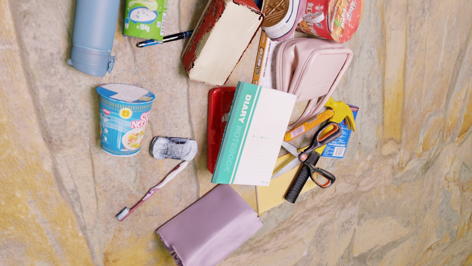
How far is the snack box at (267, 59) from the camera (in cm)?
76.3
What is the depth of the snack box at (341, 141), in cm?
95.5
